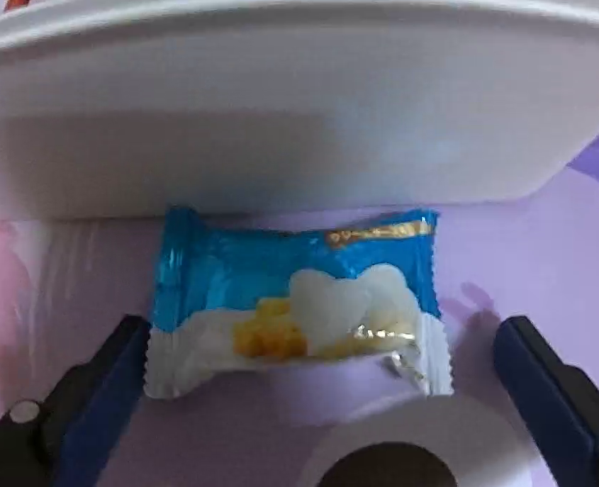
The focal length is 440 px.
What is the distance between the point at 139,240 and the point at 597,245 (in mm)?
150

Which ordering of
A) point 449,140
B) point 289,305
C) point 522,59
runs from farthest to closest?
point 289,305 > point 449,140 > point 522,59

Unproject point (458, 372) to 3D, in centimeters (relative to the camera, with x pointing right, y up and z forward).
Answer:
(4.4, -3.7, 11.2)

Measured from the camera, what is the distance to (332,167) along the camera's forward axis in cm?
9.8

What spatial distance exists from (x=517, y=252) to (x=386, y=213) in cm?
4.3

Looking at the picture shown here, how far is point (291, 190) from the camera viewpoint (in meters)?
0.11

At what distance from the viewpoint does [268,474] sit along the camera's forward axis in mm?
106

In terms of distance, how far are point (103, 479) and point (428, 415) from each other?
0.10 metres

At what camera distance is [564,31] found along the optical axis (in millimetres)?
49

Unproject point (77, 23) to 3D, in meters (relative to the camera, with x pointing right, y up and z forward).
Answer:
(-0.032, 0.030, 0.049)

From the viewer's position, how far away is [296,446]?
108 millimetres

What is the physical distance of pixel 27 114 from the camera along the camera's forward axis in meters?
0.07

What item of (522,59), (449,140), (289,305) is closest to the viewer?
(522,59)

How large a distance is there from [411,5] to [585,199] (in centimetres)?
11.6

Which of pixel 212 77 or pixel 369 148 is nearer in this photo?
pixel 212 77

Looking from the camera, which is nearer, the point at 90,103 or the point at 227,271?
the point at 90,103

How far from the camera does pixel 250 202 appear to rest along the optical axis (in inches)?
4.65

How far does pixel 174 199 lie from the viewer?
0.380ft

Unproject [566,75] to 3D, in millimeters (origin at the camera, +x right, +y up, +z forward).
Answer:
(46, 28, 61)

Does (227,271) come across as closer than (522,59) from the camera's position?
No

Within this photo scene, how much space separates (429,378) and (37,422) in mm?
93

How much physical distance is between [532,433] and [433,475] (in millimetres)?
31

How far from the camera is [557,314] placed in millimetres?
114
